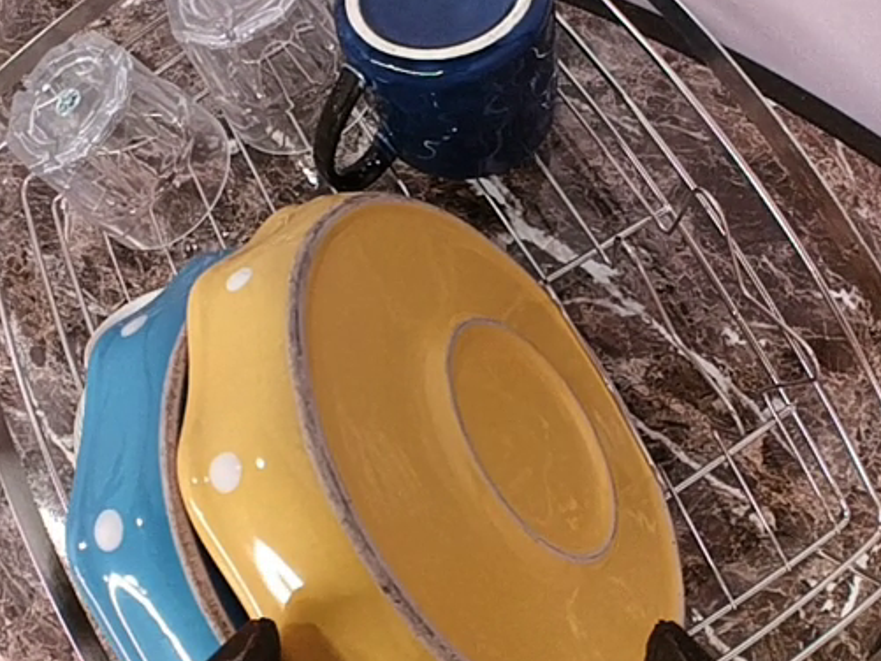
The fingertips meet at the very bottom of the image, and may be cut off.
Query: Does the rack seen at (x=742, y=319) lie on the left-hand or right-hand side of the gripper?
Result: Right.
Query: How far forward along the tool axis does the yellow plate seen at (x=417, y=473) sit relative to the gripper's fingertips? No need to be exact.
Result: Around 3 cm.
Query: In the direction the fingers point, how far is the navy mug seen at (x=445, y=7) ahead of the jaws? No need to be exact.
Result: Around 16 cm.
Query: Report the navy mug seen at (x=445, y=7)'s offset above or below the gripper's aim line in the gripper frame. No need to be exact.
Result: Up by 12 cm.
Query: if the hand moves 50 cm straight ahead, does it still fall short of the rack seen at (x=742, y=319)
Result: No.
